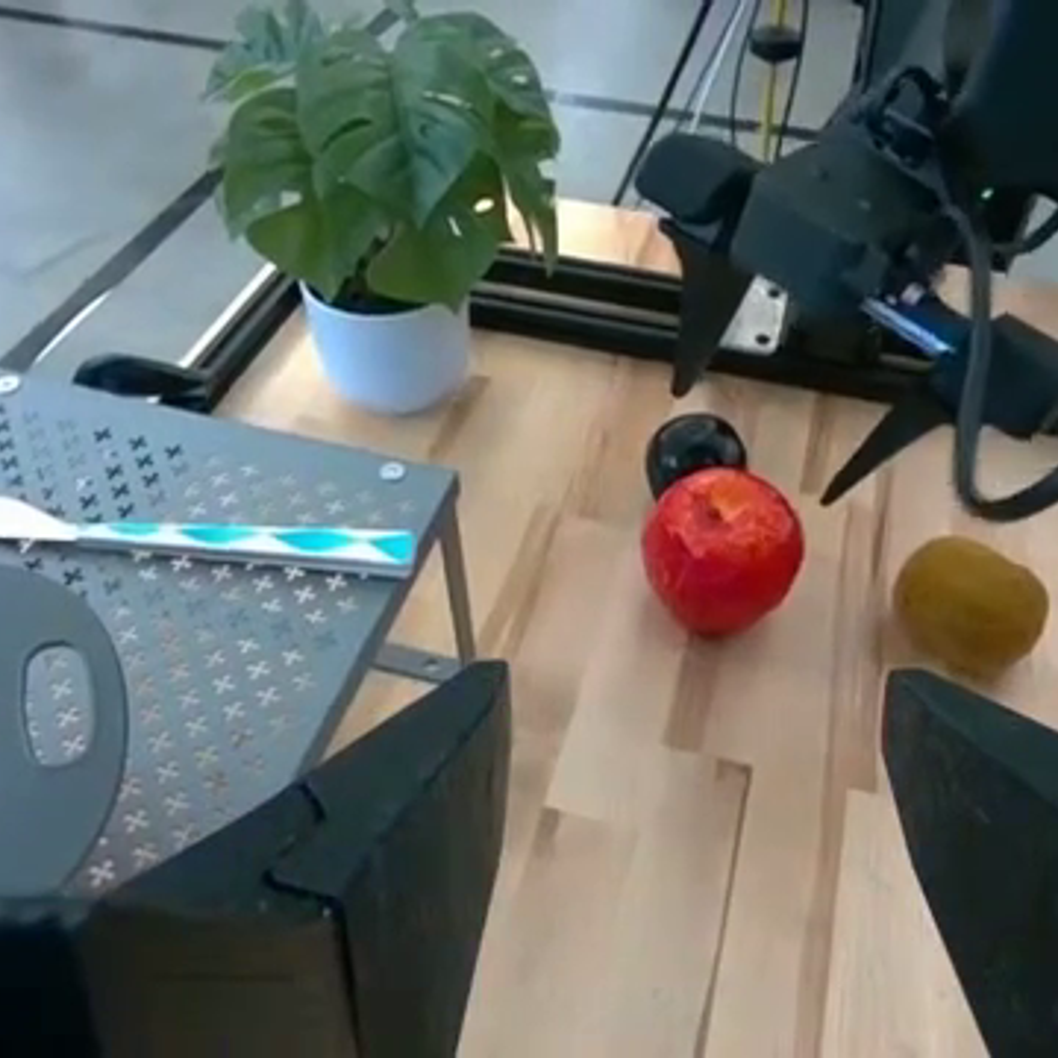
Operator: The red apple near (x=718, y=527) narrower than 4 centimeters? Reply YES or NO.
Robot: NO.
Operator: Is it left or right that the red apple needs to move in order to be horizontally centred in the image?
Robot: Left.
